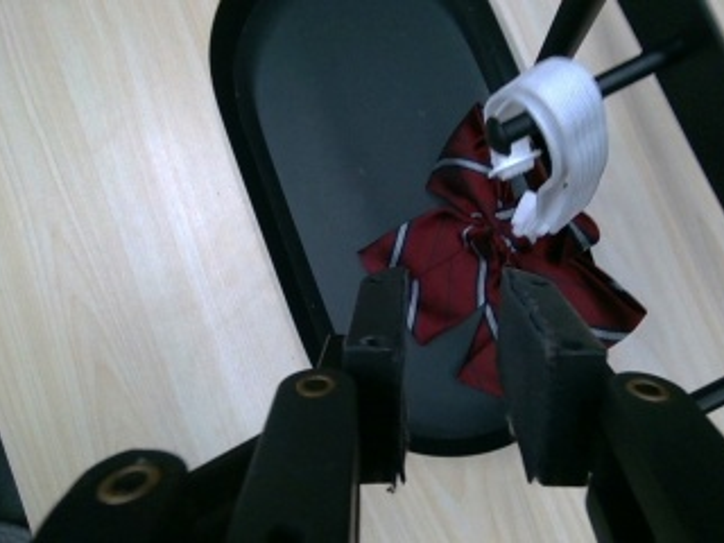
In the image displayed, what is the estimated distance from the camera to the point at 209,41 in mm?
286

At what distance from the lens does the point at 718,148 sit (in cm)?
9.4

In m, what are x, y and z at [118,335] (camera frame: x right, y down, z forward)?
(-0.141, 0.038, 0.299)

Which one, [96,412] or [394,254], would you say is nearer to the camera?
[394,254]

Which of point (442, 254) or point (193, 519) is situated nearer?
point (193, 519)

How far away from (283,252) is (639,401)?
0.241m

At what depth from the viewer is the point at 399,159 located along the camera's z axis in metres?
0.279

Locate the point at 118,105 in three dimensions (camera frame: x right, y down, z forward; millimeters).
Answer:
(-145, -100, 307)

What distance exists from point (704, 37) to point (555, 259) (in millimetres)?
136

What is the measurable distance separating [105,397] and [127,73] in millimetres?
193

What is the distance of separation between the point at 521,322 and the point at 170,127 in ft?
0.903

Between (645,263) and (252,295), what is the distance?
0.736 ft

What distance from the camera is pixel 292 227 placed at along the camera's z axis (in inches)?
11.30

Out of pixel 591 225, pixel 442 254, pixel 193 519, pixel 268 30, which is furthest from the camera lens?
pixel 268 30

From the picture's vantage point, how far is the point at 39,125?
0.312 meters

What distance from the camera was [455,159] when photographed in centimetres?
24.2

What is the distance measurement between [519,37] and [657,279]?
15.9 cm

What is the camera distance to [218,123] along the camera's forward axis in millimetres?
298

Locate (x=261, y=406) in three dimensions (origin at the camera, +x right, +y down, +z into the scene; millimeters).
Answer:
(-57, 77, 286)

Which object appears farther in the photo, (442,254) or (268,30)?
(268,30)

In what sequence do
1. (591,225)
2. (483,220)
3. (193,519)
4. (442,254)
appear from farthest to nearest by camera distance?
1. (442,254)
2. (483,220)
3. (591,225)
4. (193,519)

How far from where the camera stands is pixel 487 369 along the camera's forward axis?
0.257 meters

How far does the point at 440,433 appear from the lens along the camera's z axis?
272 millimetres
